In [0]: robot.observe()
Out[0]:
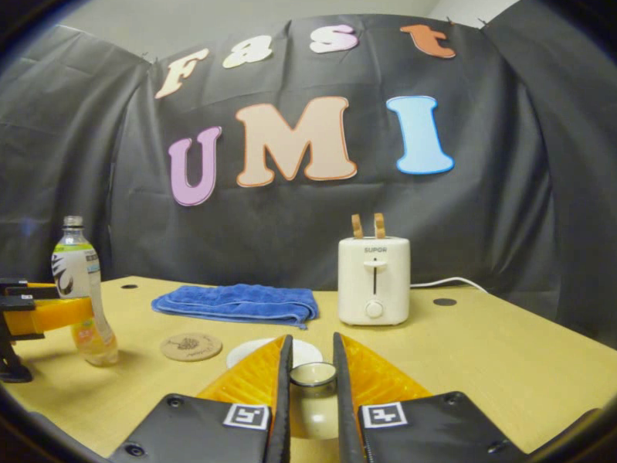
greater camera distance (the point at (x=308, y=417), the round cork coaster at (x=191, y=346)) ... The round cork coaster at (x=191, y=346).
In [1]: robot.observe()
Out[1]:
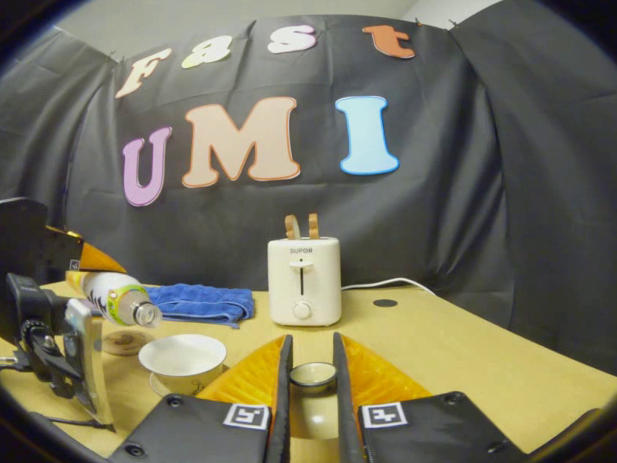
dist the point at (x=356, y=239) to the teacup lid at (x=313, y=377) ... 63.2 centimetres.
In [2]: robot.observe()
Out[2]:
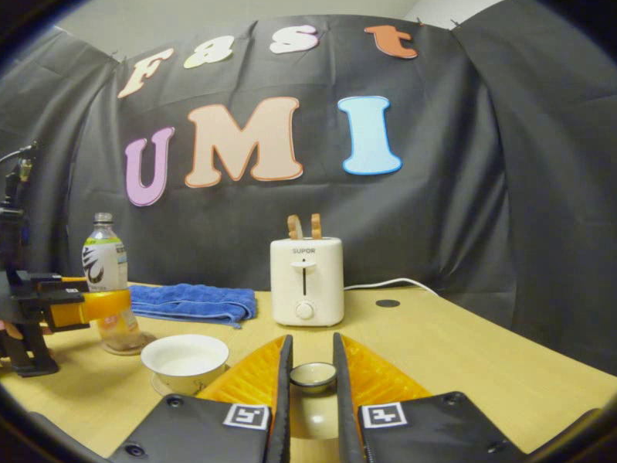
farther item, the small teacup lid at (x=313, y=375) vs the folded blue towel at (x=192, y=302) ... The folded blue towel.
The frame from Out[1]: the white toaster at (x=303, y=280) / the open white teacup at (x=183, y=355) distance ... 25.9 centimetres.
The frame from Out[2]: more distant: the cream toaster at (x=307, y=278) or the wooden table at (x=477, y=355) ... The cream toaster.
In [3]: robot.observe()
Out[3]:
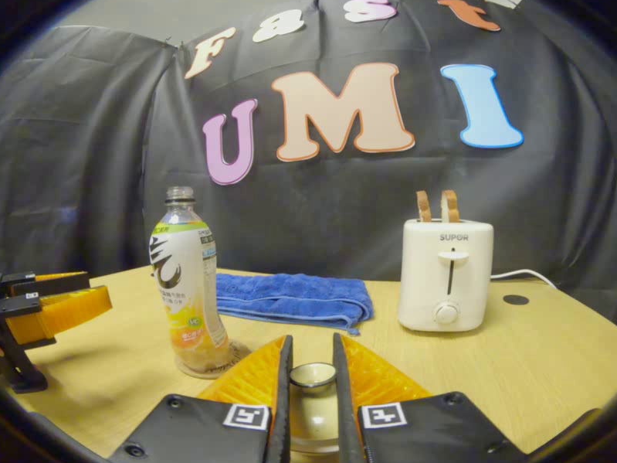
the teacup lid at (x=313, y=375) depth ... 10.8 centimetres.
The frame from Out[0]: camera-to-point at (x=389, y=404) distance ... 6.1 centimetres.
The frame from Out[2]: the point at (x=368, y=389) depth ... 7.8 centimetres.
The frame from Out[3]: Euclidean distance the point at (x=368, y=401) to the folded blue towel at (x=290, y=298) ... 36.6 centimetres.
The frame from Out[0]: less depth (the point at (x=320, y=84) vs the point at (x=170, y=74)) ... The point at (x=320, y=84).
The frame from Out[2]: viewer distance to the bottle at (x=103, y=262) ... 24.1 centimetres.
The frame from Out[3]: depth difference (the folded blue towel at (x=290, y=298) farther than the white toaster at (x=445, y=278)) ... 13.2 centimetres.
